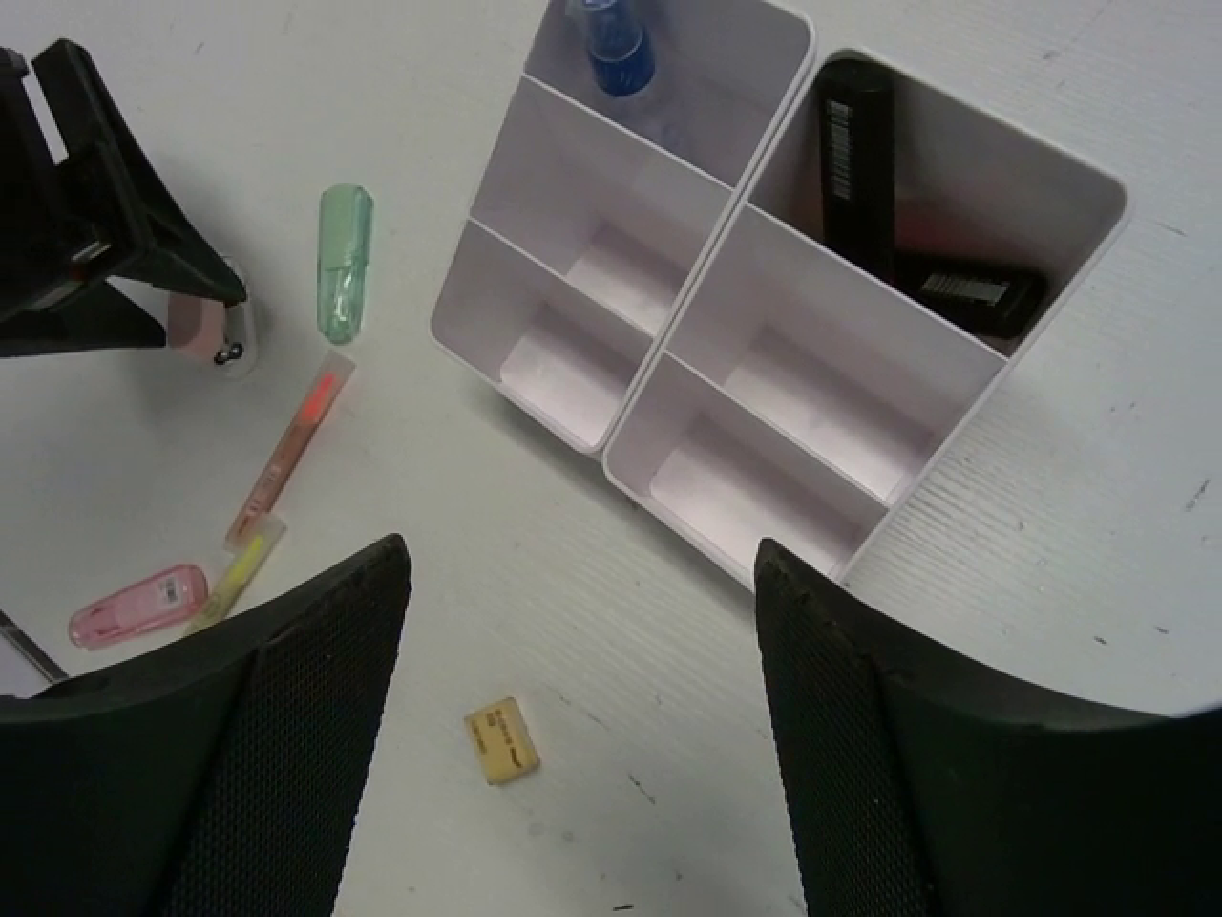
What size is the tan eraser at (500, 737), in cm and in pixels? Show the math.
True size ≈ 3.4 cm
Edge pixels: (488, 706), (517, 779)
Apparent size = √((517 - 488)² + (779 - 706)²) = 79 px
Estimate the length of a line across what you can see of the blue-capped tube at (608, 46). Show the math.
True size ≈ 2.0 cm
Edge pixels: (587, 52), (644, 37)
Apparent size = √((644 - 587)² + (52 - 37)²) = 59 px
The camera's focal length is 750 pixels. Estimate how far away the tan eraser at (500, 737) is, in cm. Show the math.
Depth = focal length × true size / apparent size = 750 × 3.4 / 79 = 32.3 cm
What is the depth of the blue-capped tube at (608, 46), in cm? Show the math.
Depth = focal length × true size / apparent size = 750 × 2.0 / 59 = 25.4 cm
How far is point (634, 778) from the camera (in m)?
0.329
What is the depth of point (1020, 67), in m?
0.335
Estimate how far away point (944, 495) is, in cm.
31.5
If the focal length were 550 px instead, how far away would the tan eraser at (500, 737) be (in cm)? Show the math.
Depth = focal length × true size / apparent size = 550 × 3.4 / 79 = 23.7 cm
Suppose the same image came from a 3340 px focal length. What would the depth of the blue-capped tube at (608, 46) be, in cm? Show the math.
Depth = focal length × true size / apparent size = 3340 × 2.0 / 59 = 113.2 cm
